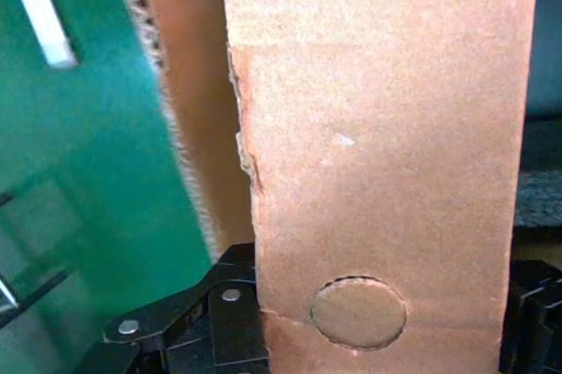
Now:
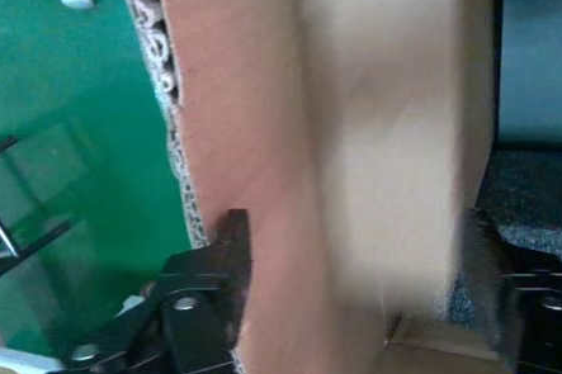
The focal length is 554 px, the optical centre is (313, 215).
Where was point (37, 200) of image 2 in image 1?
[33, 255]
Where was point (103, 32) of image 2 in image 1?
[86, 90]
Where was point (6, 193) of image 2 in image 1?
[4, 249]
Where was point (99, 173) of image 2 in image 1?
[89, 220]
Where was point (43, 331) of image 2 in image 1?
out of view
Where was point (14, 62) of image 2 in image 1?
[4, 125]
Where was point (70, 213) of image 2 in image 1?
[64, 263]
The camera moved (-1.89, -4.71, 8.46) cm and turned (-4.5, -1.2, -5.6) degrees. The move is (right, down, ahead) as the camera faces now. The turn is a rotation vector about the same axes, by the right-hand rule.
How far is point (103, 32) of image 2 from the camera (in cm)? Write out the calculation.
Match in image 1: (86, 90)
Lens distortion: small
Corrected for the turn = (86, 90) rotated by (4.5, 1.2, 5.6) degrees = (110, 23)
Parallax in y = 23 - 32 = -9 px, too small to triangulate
Depth ≈ 107.5 cm
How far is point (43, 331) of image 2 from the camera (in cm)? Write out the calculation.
Match in image 1: out of view, so can't triangulate
Depth ≈ 165.4 cm
